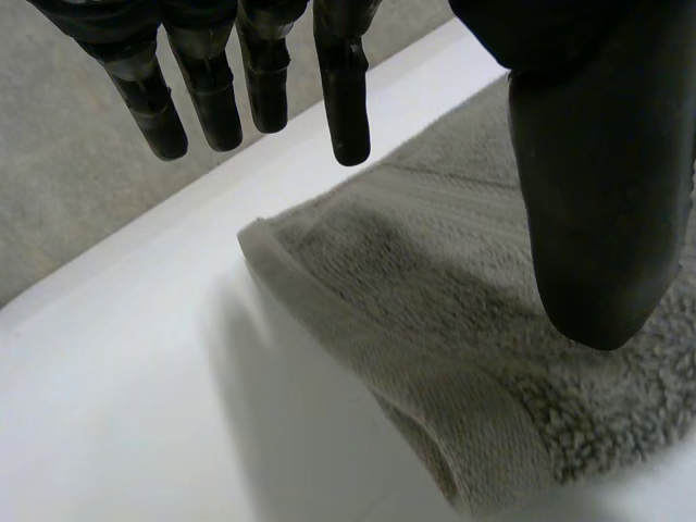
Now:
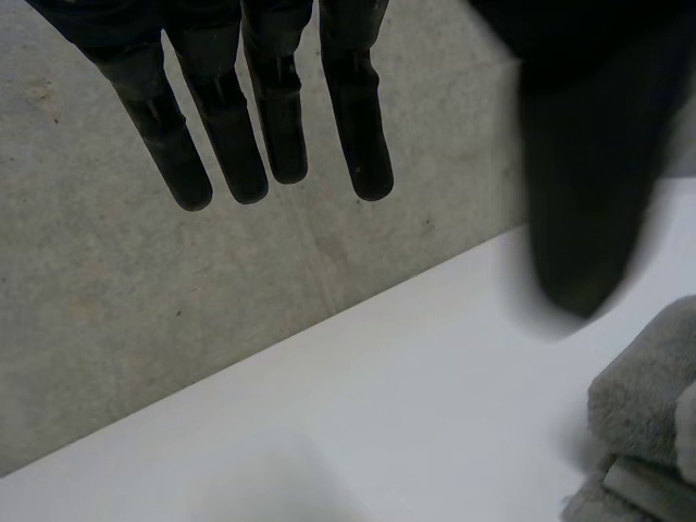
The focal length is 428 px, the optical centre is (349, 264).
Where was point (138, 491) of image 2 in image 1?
[195, 225]
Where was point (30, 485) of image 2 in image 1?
[92, 259]
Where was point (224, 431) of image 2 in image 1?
[264, 174]
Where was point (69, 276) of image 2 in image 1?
[59, 50]
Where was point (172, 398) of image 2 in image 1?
[202, 179]
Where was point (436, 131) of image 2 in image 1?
out of view
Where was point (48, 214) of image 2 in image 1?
out of view
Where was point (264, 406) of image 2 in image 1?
[299, 150]
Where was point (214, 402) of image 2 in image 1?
[246, 166]
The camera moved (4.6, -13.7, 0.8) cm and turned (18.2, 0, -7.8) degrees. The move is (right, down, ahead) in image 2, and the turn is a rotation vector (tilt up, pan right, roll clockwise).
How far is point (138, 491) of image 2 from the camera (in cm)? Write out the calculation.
In image 1: (195, 225)
Lens distortion: small
Corrected for the turn = (195, 225) rotated by (-18.2, 0, 7.8) degrees = (190, 341)
Disparity in y = 341 − 491 = -150 px
Pixels from centre = 341 − 264 = 77 px
Depth = (focal length × move down − pixels from centre × move ahead) ÷ disparity = (428 × (-13.7) − 77 × 0.8) ÷ (-150) = (-5863.6 − 61.6) ÷ (-150) = -5925.2 ÷ (-150) = 39.5 cm
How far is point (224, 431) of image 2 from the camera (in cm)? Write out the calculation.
In image 1: (264, 174)
Lens distortion: small
Corrected for the turn = (264, 174) rotated by (-18.2, 0, 7.8) degrees = (269, 301)
Disparity in y = 301 − 431 = -130 px
Pixels from centre = 301 − 264 = 37 px
Depth = (focal length × move down − pixels from centre × move ahead) ÷ disparity = (428 × (-13.7) − 37 × 0.8) ÷ (-130) = (-5863.6 − 29.6) ÷ (-130) = -5893.2 ÷ (-130) = 45.3 cm
